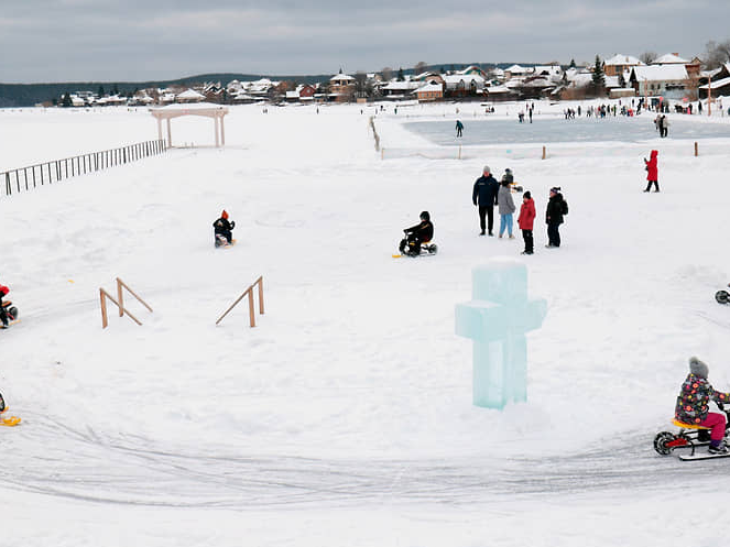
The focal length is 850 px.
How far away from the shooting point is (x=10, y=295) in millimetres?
16764

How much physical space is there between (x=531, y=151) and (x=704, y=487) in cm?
2881

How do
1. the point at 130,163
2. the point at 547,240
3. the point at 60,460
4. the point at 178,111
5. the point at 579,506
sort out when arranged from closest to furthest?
the point at 579,506, the point at 60,460, the point at 547,240, the point at 130,163, the point at 178,111

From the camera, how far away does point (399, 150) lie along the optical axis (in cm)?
3700

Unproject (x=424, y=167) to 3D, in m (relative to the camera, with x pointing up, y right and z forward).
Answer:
(3.93, 2.22, 31.77)

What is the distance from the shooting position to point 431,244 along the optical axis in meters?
18.8

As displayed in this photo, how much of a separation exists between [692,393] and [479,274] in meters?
2.55

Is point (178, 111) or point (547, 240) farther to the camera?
point (178, 111)

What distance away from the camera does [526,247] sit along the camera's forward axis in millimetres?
18077

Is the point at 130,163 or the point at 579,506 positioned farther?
the point at 130,163

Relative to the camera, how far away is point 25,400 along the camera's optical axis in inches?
424

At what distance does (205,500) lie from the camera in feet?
25.9

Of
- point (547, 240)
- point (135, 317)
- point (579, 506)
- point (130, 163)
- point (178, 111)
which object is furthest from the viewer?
point (178, 111)

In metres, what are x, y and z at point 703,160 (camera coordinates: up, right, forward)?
(4.22, 12.58, 31.48)

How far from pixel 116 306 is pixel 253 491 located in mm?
8446

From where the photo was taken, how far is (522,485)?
7914mm

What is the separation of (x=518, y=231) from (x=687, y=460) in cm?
1316

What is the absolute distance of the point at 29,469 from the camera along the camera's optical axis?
28.7ft

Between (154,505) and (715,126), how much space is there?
187 ft

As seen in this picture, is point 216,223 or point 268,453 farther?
point 216,223

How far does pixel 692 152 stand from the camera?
1344 inches

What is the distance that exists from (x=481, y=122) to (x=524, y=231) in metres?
63.1

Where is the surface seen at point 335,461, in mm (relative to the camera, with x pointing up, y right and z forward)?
(-1914, -301, 8673)
